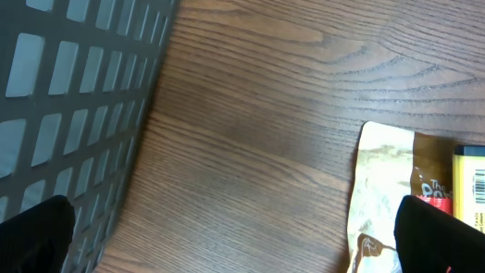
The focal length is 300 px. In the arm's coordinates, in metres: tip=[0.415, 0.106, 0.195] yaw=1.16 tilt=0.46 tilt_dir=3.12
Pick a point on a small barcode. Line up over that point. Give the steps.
Small barcode: at (480, 177)
Going straight down, the gripper lands at: (266, 135)
Error right in the image ≈ 0.161 m
Error up in the image ≈ -0.020 m
Image right, in the arm's axes = (cos(yaw), sin(yaw)) = (cos(1.16), sin(1.16)) = (0.399, 0.917)
Image up, in the arm's axes = (-sin(yaw), cos(yaw)) = (-0.917, 0.399)
Move = error right * image right + error up * image up = 0.161 * (0.399, 0.917) + (-0.020) * (-0.917, 0.399) = (0.083, 0.140) m
Target = tip + move = (0.415, 0.106) + (0.083, 0.140) = (0.498, 0.246) m
Distance to move = sqrt(0.083^2 + 0.140^2) = 0.163 m
Lined up before moving (within 0.02 m)? 0.163 >= 0.02, so no
